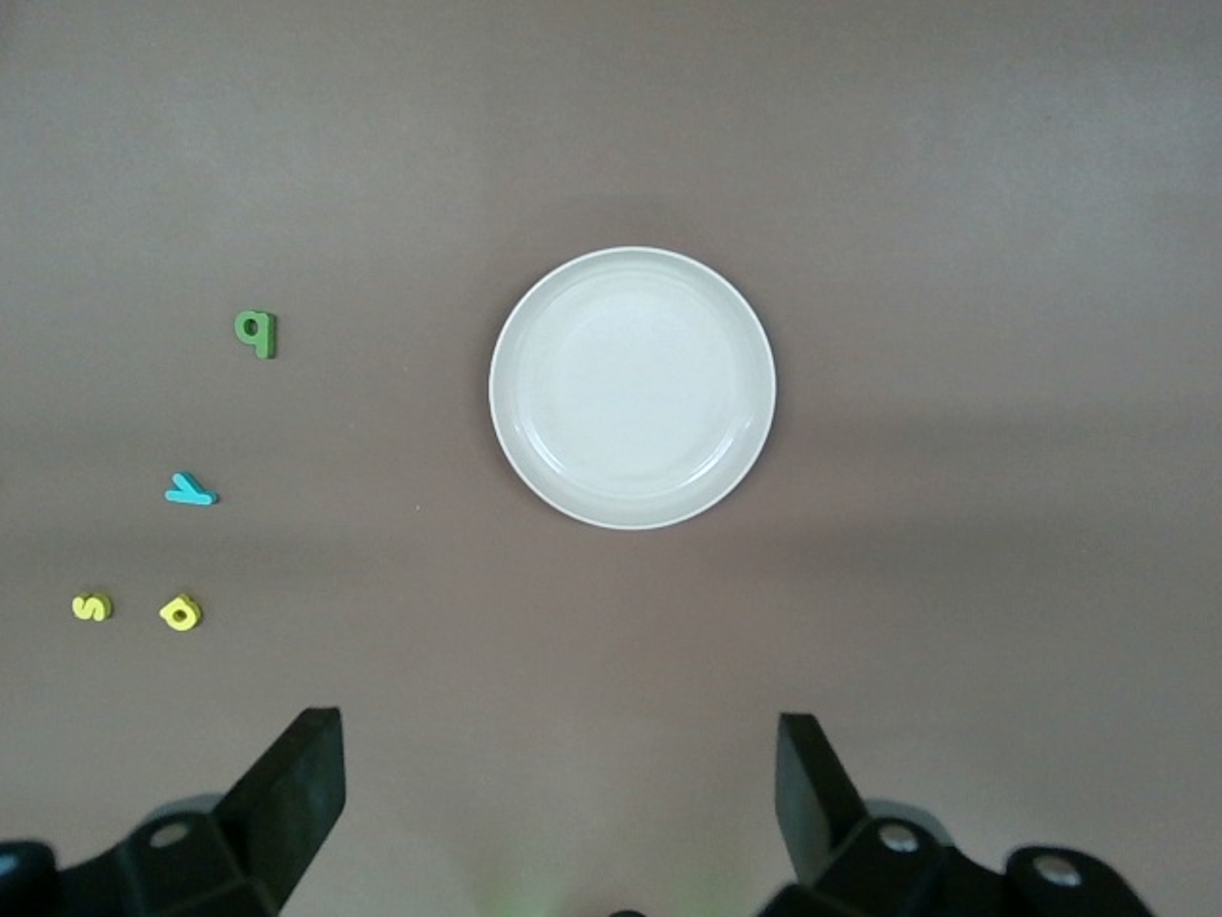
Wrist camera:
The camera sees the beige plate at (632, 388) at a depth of 53.1cm.
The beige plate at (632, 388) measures 20.0cm across.
